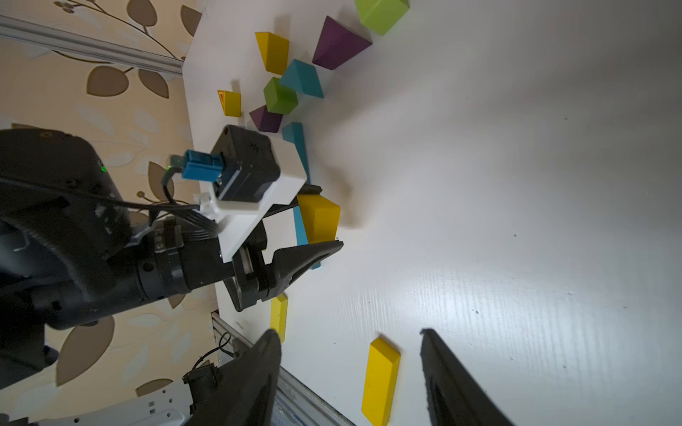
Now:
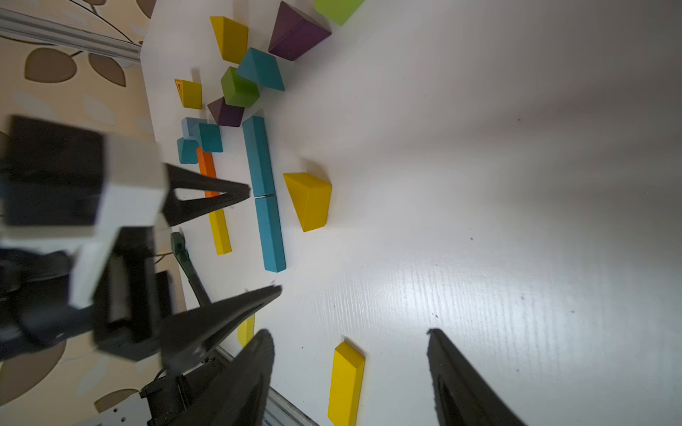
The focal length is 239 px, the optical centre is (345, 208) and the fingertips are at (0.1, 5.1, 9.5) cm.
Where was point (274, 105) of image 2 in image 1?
[312, 112]
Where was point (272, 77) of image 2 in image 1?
[312, 85]
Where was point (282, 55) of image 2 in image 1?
[324, 65]
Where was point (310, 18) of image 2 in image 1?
[353, 30]
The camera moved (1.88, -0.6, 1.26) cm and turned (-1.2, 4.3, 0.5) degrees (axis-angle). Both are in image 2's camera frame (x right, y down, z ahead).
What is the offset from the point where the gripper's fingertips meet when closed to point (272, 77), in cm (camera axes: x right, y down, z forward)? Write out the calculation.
Same point in image 1: (312, 85)
Lens distortion: small
With the camera's turn undone = (312, 85) rotated by (1.2, -4.3, -0.5) degrees = (292, 77)
Shift in x = 292 - 272 = 20 px
Pixels from centre = 292 - 345 = -53 px
Depth = (focal length × move right - pixels from centre × move ahead) / shift = (239 × 1.88 - (-53) × 1.26) / 20 = (449.32 - (-66.78)) / 20 = 516.1 / 20 = 25.8 cm
Right of the camera ≈ -7.9 cm
Down from the camera ≈ -13.3 cm
From the fingertips = (right, down, depth) - fingertips = (-7.9, -13.3, 25.8) - (0.1, 5.1, 9.5) = (-8.0, -18.4, 16.3) cm
Between the fingers? no
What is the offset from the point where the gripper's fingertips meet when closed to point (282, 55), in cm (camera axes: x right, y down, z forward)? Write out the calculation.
Same point in image 1: (324, 65)
Lens distortion: small
With the camera's turn undone = (324, 65) rotated by (1.2, -4.3, -0.5) degrees = (304, 57)
Shift in x = 304 - 282 = 22 px
Pixels from centre = 304 - 345 = -41 px
Depth = (focal length × move right - pixels from centre × move ahead) / shift = (239 × 1.88 - (-41) × 1.26) / 22 = (449.32 - (-51.66)) / 22 = 500.98 / 22 = 22.8 cm
Right of the camera ≈ -6.0 cm
Down from the camera ≈ -13.7 cm
From the fingertips = (right, down, depth) - fingertips = (-6.0, -13.7, 22.8) - (0.1, 5.1, 9.5) = (-6.1, -18.8, 13.3) cm
Between the fingers? no
